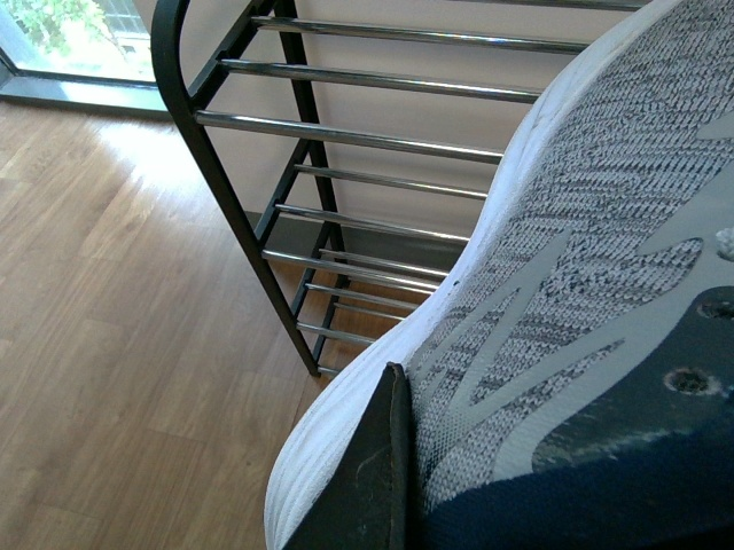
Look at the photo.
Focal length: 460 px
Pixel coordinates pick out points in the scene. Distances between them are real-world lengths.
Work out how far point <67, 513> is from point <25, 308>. 39.9 centimeters
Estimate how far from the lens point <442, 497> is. 6.4 centimeters
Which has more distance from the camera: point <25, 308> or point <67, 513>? point <25, 308>
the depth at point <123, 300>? 81.5 centimeters
